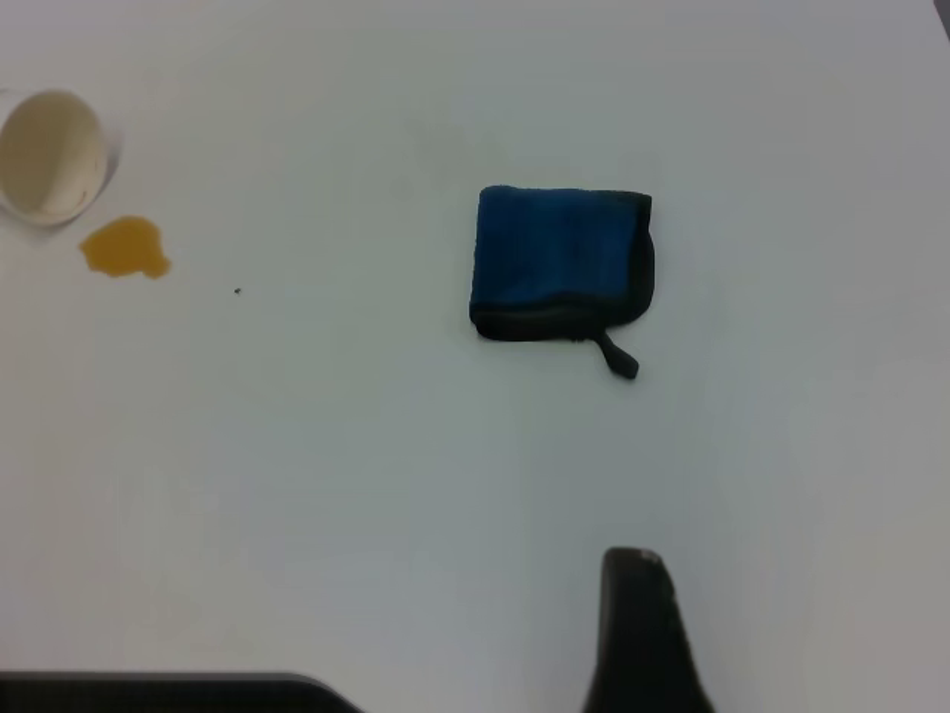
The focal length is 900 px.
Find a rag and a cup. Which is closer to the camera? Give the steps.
Rag: at (557, 256), depth ≈ 57.0 cm
Cup: at (57, 156), depth ≈ 64.0 cm
Depths: 57.0 < 64.0
Closer to the camera: rag
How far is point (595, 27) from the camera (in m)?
0.707
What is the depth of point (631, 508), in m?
0.502
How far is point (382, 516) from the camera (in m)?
0.506
